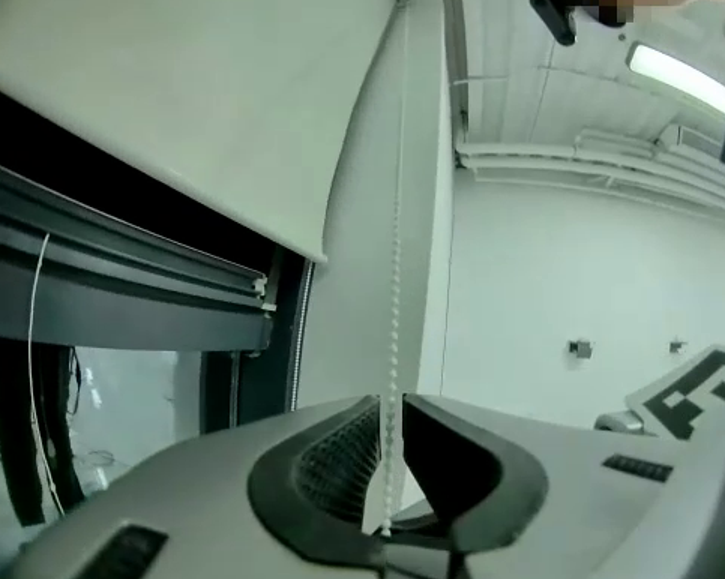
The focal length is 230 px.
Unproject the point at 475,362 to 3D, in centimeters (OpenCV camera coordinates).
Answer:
(84.2, 56.4, 154.1)

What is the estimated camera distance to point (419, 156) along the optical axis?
0.403m

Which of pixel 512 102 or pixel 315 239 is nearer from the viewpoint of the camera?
pixel 315 239

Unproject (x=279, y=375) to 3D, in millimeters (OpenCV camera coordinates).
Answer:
(-154, 157, 399)

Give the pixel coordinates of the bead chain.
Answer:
(395, 279)

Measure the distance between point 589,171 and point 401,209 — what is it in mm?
1878

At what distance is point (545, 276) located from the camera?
1.400 metres

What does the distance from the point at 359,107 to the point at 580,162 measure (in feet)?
5.730

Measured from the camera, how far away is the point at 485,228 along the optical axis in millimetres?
1671

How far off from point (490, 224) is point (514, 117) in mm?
877

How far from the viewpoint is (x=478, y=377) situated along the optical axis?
1.508 meters

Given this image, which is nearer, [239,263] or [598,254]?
[239,263]

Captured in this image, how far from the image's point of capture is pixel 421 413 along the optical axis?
0.086 m

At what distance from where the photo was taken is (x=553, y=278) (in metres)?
1.370

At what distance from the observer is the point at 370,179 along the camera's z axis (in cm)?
43.9

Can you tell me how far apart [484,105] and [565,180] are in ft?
2.980

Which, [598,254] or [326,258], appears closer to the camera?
[326,258]

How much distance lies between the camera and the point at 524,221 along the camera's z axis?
5.015 ft
